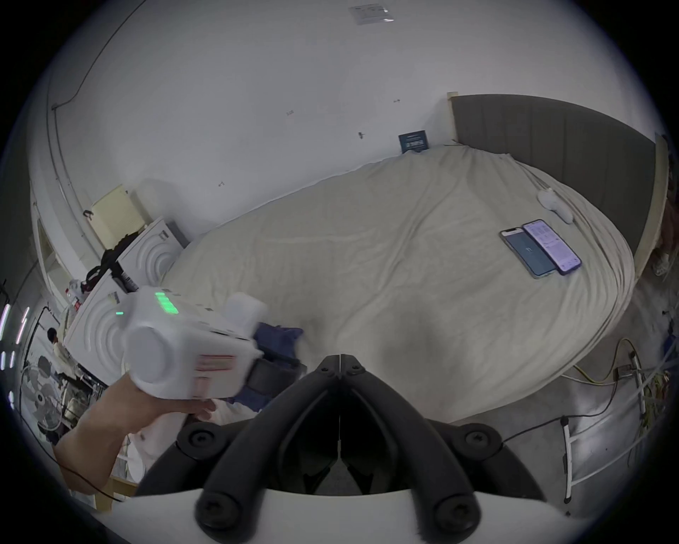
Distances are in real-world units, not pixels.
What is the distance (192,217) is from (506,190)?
1912 mm

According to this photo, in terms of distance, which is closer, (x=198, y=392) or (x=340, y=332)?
(x=198, y=392)

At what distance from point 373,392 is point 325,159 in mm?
1271

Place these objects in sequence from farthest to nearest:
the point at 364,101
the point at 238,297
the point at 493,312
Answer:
the point at 364,101 > the point at 493,312 > the point at 238,297

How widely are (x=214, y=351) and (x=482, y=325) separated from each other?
33.8 cm

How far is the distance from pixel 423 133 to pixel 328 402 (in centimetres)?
137.5

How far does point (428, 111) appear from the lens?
2.855 feet

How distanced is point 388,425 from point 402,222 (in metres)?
0.49

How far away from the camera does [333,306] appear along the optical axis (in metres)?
0.38

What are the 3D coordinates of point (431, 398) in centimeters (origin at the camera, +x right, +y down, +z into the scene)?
(11.9, 16.4, 21.0)

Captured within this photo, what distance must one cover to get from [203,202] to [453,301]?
1644 mm

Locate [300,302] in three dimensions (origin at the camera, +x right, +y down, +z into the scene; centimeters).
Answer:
(-8.4, 6.4, 41.7)

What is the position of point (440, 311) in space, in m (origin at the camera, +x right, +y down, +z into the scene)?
(0.162, 0.062, 0.293)

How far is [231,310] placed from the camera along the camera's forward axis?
20.2cm

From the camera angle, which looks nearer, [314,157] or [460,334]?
[460,334]

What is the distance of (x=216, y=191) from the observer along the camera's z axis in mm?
1192

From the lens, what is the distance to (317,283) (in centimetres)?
44.3

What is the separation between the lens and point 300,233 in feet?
2.08

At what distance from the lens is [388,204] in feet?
1.91

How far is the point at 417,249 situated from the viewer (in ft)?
1.34

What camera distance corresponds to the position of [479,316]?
25.9 cm

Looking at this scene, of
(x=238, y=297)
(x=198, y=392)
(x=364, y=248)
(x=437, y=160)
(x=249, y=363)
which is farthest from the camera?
(x=437, y=160)

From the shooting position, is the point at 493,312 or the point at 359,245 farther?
the point at 359,245
